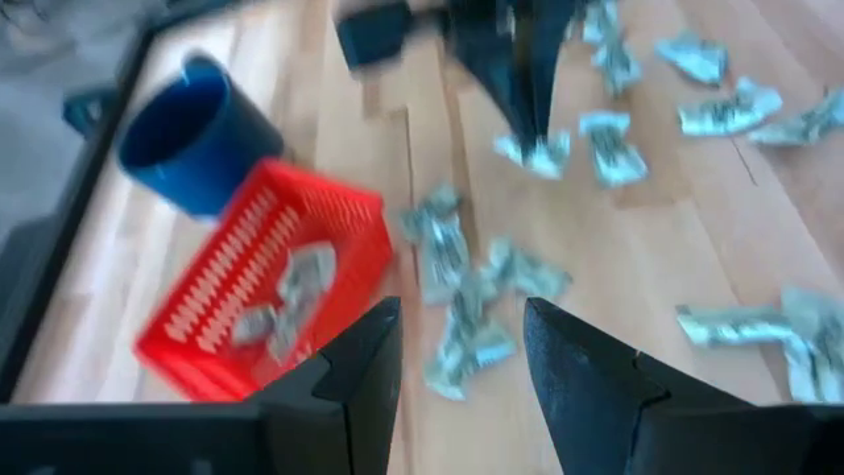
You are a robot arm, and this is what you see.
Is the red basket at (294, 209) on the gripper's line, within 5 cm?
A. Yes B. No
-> B
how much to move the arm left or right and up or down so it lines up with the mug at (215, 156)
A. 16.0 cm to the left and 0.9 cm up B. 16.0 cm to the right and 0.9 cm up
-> A
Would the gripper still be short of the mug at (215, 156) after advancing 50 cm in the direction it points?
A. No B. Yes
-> A
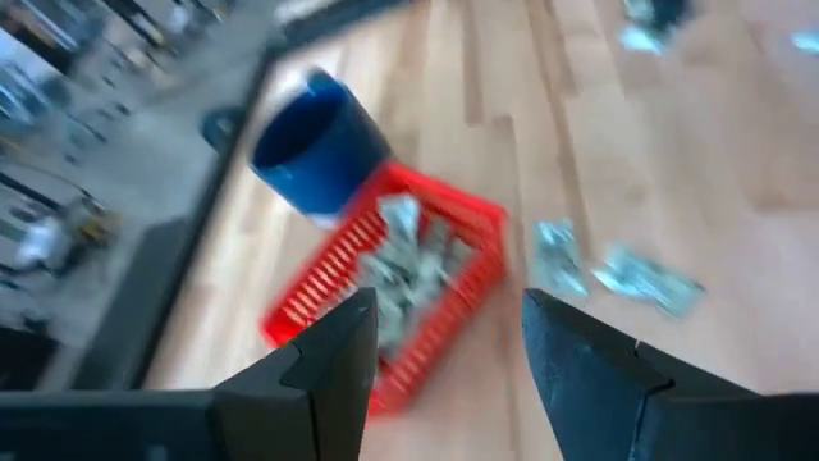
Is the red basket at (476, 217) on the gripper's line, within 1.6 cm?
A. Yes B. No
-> B
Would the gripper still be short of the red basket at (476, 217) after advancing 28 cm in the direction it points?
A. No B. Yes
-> A
